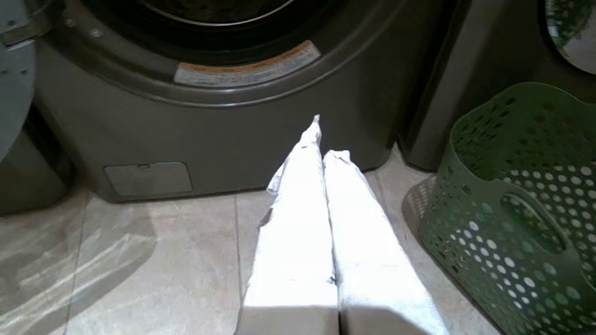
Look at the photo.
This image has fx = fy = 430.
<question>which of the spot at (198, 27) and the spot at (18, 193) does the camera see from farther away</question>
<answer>the spot at (18, 193)</answer>
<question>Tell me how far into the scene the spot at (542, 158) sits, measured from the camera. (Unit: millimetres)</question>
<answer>about 827 mm</answer>
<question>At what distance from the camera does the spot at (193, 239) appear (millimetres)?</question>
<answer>about 881 mm</answer>
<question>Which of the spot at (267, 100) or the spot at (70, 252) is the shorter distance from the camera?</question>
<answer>the spot at (267, 100)</answer>
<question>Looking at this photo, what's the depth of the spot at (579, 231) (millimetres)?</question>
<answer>about 818 mm</answer>
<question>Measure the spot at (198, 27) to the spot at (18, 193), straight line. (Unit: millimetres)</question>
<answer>about 503 mm</answer>
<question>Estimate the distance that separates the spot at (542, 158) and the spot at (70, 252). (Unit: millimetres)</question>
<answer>about 953 mm</answer>
